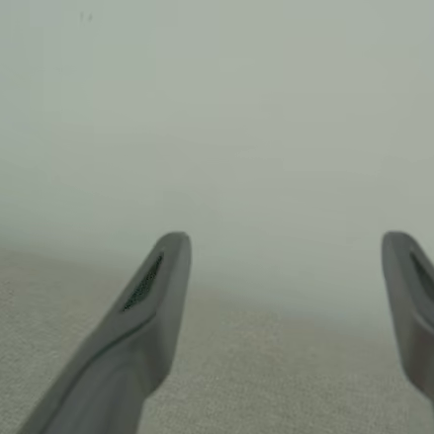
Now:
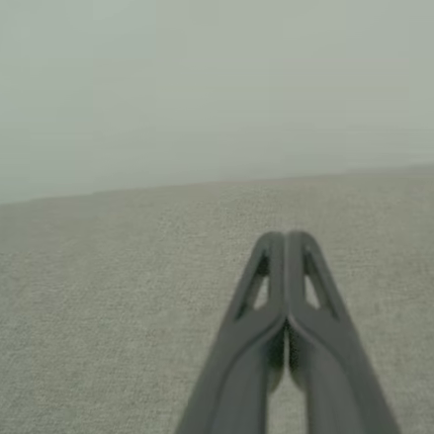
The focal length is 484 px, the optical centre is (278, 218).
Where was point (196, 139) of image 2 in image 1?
[223, 238]
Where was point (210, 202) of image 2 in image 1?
[205, 346]
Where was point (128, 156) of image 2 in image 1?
[152, 232]
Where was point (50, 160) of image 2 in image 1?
[78, 211]
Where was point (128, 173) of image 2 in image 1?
[148, 247]
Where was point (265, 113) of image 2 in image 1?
[299, 235]
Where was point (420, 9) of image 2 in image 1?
out of view
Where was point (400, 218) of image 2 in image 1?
out of view
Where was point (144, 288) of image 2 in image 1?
out of view
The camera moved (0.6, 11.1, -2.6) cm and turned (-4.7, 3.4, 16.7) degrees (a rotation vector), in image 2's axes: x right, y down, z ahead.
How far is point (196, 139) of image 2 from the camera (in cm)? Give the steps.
Same point in image 1: (223, 238)
Lens distortion: small
Corrected for the turn = (223, 238) rotated by (4.7, -3.4, -16.7) degrees = (197, 218)
Shift in y = 218 − 139 = 79 px
Pixels from centre = 218 − 218 = 0 px
Depth = (focal length × move down − pixels from centre × move ahead) / shift = (484 × 11.1 − 0 × (-2.6)) / 79 = (5372.4 − 0) / 79 = 5372.4 / 79 = 68.0 cm
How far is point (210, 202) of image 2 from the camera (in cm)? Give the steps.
Same point in image 1: (205, 346)
Lens distortion: small
Corrected for the turn = (205, 346) rotated by (4.7, -3.4, -16.7) degrees = (211, 325)
Shift in y = 325 − 202 = 123 px
Pixels from centre = 325 − 218 = 107 px
Depth = (focal length × move down − pixels from centre × move ahead) / shift = (484 × 11.1 − 107 × (-2.6)) / 123 = (5372.4 − (-278.2)) / 123 = 5650.6 / 123 = 45.9 cm
